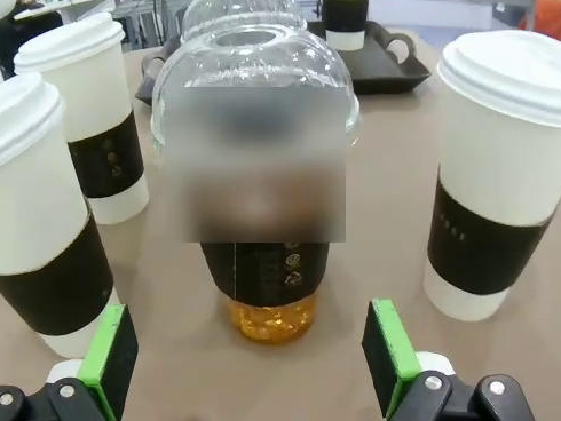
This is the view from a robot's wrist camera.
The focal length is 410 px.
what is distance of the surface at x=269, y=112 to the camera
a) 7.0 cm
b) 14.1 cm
b
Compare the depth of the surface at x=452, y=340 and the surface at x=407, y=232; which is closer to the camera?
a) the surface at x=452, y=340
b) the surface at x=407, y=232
a
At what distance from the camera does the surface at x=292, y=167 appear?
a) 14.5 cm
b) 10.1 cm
a
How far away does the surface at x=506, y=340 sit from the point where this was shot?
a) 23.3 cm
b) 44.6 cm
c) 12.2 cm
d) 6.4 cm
a
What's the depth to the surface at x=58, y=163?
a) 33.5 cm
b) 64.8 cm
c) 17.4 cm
c
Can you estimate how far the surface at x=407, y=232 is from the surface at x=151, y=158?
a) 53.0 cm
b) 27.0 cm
b
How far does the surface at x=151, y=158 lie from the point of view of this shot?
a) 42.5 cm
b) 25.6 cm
a
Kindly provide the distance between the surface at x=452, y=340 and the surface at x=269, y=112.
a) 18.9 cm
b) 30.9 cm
a
